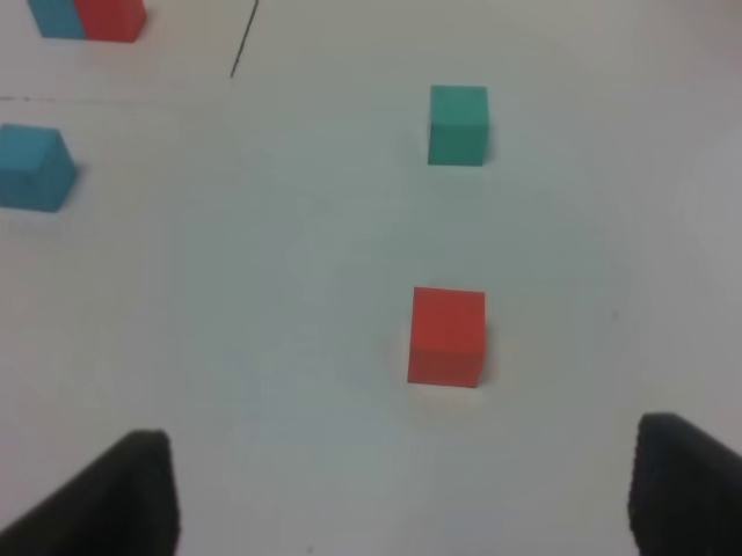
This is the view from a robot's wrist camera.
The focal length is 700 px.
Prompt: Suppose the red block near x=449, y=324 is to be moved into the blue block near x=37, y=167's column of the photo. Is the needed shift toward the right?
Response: no

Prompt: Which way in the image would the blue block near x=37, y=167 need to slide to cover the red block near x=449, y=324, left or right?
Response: right

